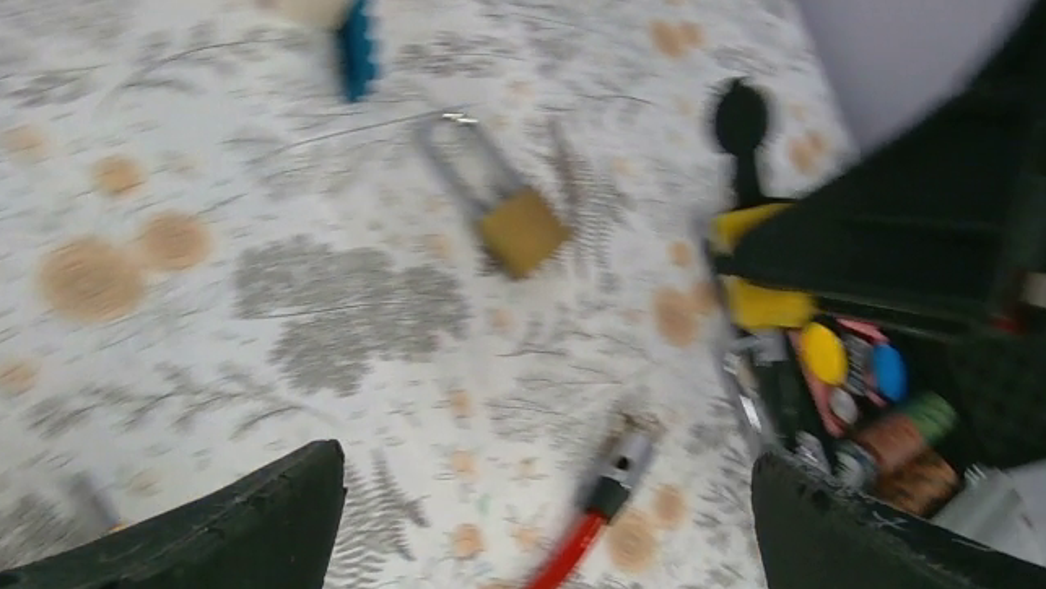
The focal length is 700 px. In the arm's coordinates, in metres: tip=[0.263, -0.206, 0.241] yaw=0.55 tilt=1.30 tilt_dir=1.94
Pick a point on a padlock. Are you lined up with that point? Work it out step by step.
Padlock: at (521, 230)
Going straight down, the gripper lands at: (274, 552)
Offset right in the image ≈ 0.117 m
Offset up in the image ≈ 0.205 m
Image right, in the arm's axes = (cos(yaw), sin(yaw)) = (cos(0.55), sin(0.55)) = (0.853, 0.523)
Image up, in the arm's axes = (-sin(yaw), cos(yaw)) = (-0.523, 0.853)
Move = offset right × image right + offset up × image up = 0.117 × (0.853, 0.523) + 0.205 × (-0.523, 0.853) = (-0.007, 0.236) m
Target = tip + move = (0.263, -0.206) + (-0.007, 0.236) = (0.256, 0.030) m
Length of the move = √((-0.007)² + 0.236²) = 0.236 m
Lined up (within 0.02 m)? 0.236 ≥ 0.02, so no
